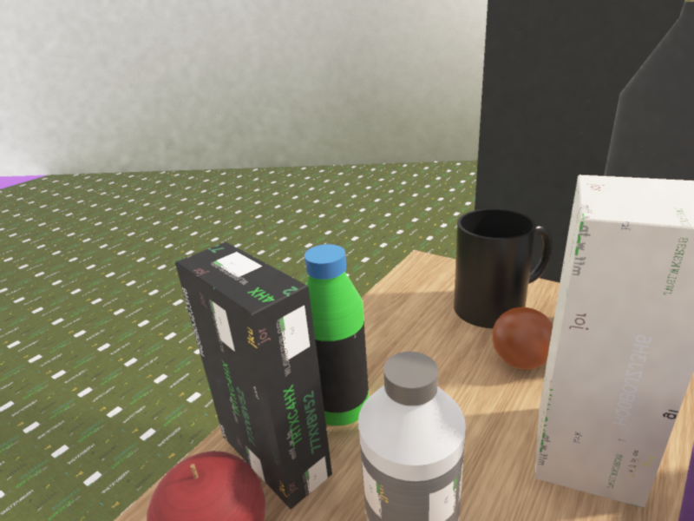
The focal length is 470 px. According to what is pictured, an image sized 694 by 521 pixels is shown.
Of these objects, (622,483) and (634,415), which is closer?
(634,415)

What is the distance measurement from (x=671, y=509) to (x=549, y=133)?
0.583 m

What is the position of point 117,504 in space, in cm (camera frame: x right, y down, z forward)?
(-62.0, 66.0, 127.4)

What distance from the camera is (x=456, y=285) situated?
1.674ft

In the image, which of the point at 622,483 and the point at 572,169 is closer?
the point at 622,483

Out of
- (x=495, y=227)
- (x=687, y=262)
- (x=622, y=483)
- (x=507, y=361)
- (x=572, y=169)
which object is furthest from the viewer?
(x=572, y=169)

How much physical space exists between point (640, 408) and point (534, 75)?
1.952 feet

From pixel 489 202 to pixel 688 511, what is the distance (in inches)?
26.29

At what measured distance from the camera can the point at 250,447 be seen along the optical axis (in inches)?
13.68

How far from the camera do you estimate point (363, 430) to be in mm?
273

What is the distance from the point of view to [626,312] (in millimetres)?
258

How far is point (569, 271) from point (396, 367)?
11.4cm

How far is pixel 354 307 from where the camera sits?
35.5 cm

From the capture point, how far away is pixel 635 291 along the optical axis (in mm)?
251

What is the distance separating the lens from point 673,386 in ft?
0.878

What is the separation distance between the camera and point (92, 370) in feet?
5.841

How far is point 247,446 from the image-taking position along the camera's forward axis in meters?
0.352

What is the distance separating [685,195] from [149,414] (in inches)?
64.54

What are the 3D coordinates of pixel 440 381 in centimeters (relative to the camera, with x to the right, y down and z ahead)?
(8.6, 11.1, 43.4)

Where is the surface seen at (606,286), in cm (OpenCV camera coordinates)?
(14.1, 1.4, 25.5)

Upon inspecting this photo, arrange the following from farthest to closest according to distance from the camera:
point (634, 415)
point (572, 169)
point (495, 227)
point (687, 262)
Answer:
point (572, 169), point (495, 227), point (634, 415), point (687, 262)

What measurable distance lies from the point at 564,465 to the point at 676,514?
0.074 metres

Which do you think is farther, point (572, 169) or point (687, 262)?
point (572, 169)
